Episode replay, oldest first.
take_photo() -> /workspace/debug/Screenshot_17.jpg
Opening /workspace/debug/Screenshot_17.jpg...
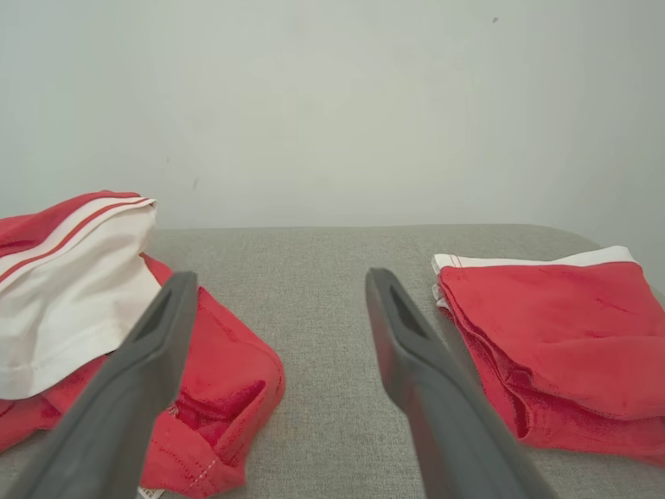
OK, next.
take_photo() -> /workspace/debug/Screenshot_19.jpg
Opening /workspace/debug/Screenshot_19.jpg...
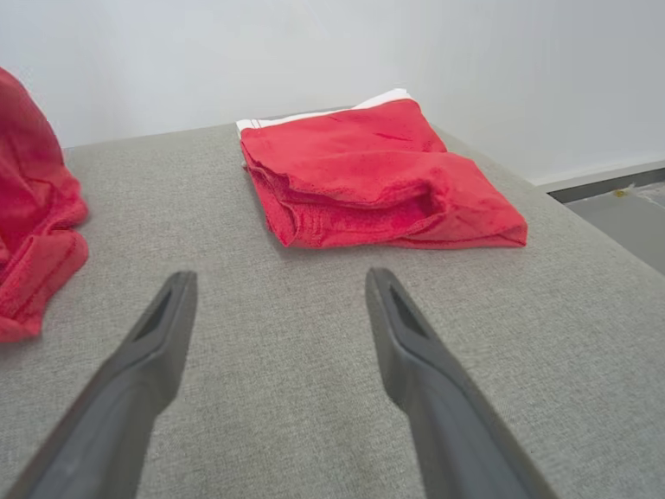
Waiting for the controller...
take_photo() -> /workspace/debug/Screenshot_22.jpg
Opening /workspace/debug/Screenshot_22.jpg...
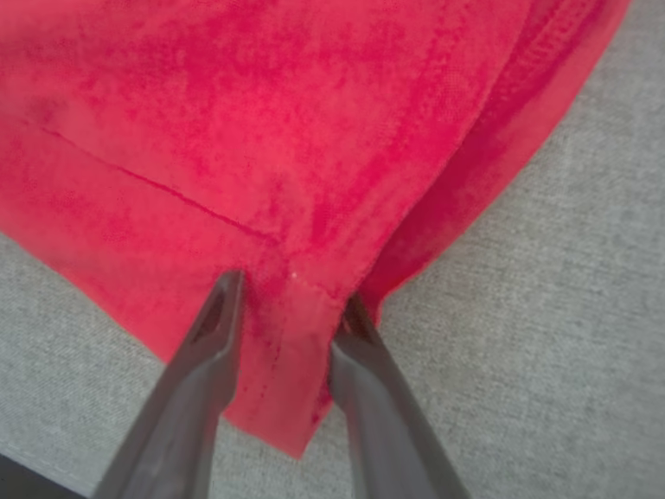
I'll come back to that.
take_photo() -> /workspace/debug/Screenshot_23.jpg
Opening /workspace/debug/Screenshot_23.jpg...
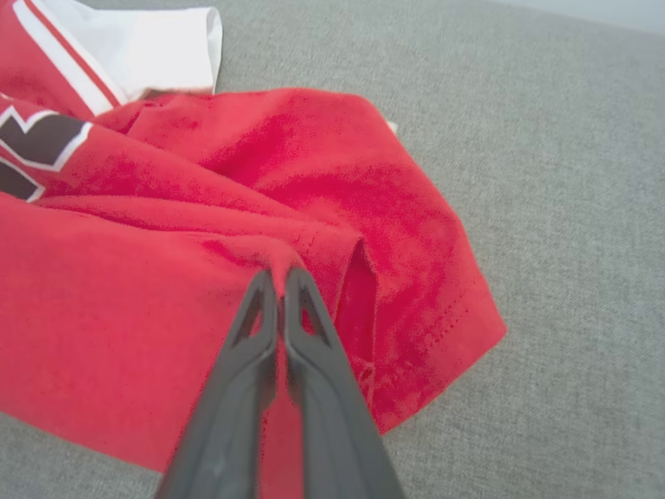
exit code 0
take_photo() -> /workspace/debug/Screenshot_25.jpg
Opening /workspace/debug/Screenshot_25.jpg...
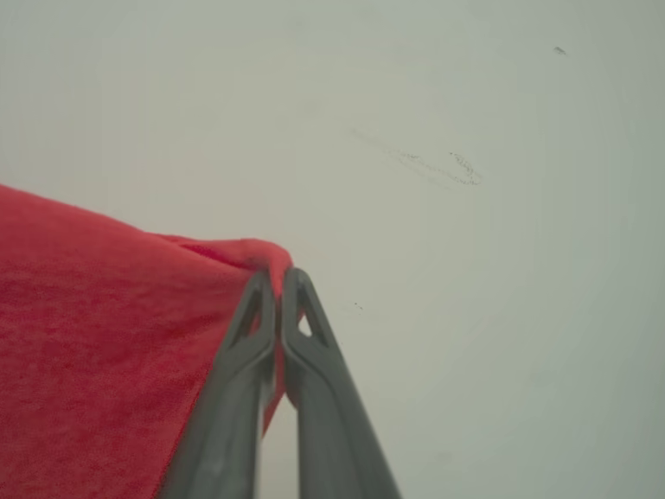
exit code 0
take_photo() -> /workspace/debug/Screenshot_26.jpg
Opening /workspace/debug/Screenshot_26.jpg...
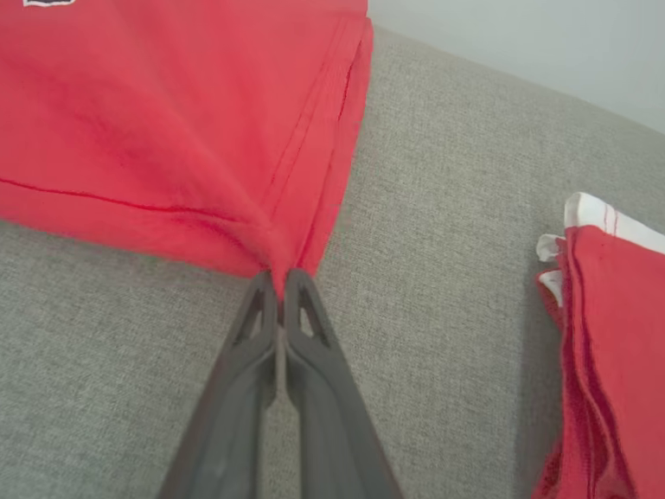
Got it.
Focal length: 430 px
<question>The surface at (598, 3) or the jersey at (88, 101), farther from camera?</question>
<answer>surface at (598, 3)</answer>
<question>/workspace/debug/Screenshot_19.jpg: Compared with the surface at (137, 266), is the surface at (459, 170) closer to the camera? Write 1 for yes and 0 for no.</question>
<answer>0</answer>
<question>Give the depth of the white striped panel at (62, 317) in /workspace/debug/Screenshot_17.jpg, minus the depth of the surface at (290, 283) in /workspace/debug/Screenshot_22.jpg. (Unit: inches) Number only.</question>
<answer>4.3</answer>
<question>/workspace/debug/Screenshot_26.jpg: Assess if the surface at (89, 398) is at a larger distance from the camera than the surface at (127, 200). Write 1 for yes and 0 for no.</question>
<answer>0</answer>
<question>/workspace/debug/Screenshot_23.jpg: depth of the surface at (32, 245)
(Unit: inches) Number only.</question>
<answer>4.9</answer>
